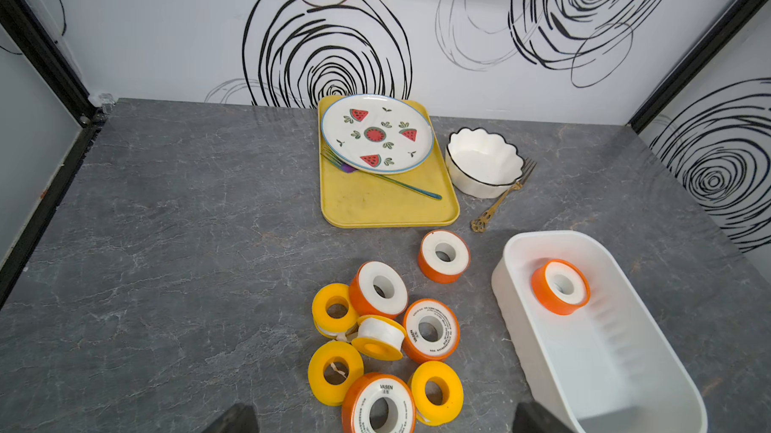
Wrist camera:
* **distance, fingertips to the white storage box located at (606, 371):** 0.408 m.
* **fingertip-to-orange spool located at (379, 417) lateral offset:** Left by 0.004 m.
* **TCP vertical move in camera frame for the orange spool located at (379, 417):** Down.
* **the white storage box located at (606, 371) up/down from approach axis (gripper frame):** Down by 0.206 m.
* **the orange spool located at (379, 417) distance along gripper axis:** 0.136 m.
